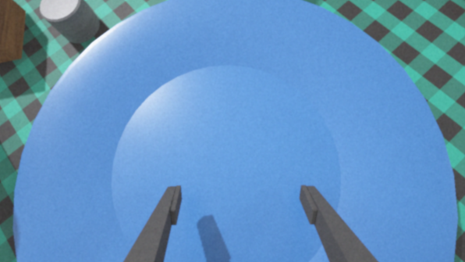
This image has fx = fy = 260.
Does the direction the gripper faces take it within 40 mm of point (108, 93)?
No.
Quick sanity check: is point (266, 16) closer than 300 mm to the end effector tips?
Yes.
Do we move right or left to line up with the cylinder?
Left.
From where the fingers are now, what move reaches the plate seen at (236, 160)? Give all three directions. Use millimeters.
Left 1 mm, up 4 mm and forward 25 mm.
